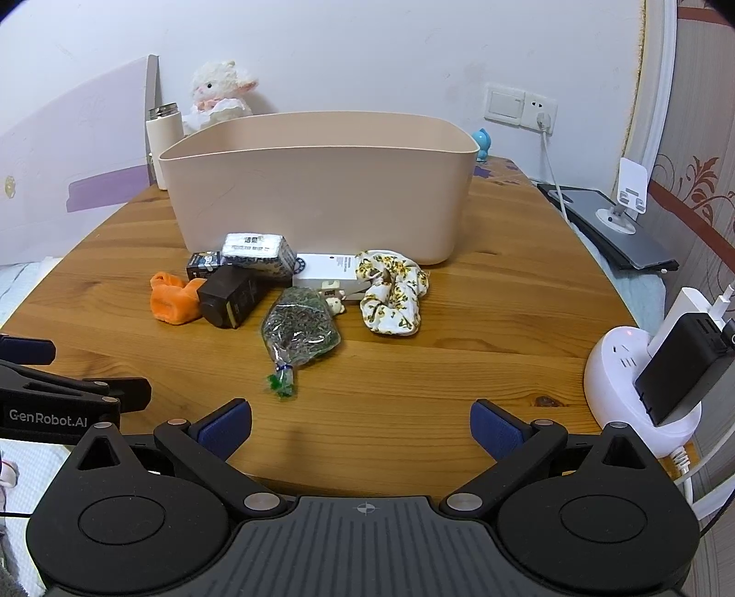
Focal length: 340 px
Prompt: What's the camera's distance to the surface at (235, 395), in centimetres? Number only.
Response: 20.7

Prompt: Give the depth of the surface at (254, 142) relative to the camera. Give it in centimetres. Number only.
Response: 39.2

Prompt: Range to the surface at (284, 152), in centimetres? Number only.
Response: 22.7

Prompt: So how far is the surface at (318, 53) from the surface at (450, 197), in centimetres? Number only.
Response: 58.2

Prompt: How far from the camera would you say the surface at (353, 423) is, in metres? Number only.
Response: 0.197

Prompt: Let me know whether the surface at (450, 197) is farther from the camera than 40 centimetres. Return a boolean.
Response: False

